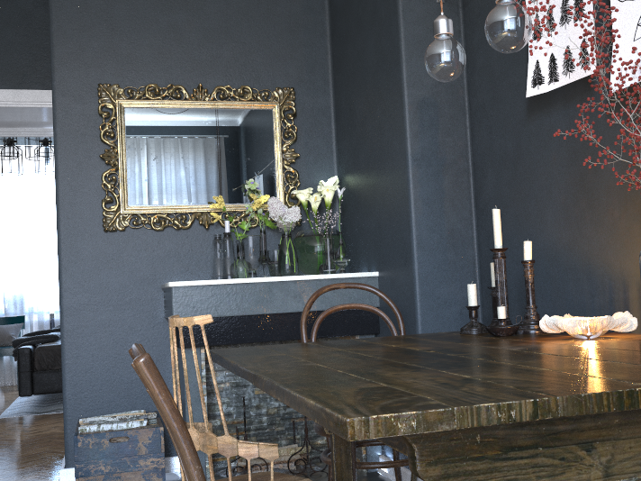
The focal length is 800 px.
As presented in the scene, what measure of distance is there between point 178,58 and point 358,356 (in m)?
2.78

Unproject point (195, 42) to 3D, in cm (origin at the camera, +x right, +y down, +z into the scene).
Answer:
(-67, -107, 436)

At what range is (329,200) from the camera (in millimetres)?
4240

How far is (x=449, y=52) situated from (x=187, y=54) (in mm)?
2571

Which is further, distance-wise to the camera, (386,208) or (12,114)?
(12,114)

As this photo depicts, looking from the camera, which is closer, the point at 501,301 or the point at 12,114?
the point at 501,301

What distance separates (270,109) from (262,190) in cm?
45

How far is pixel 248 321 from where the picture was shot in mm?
3727

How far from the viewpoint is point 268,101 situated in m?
4.41

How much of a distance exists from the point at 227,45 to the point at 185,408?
1978mm

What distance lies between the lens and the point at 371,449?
3859 millimetres

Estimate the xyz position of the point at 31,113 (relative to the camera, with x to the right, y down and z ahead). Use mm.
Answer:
(-2009, -879, 5636)

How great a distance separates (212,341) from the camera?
3.68 m

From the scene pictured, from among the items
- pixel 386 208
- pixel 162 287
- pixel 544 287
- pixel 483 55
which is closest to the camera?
pixel 544 287

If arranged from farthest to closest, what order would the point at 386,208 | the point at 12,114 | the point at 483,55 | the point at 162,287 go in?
the point at 12,114 → the point at 162,287 → the point at 386,208 → the point at 483,55

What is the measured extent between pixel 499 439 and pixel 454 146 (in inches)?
92.2

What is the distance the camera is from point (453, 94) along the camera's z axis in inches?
138

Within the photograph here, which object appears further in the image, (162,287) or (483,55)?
(162,287)

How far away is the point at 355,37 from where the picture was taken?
4.10 meters

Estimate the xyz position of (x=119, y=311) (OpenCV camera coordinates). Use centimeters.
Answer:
(-104, 36, 415)

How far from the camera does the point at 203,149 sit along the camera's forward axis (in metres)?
4.30

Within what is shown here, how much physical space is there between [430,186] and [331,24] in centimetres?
151

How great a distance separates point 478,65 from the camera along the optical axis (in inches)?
134
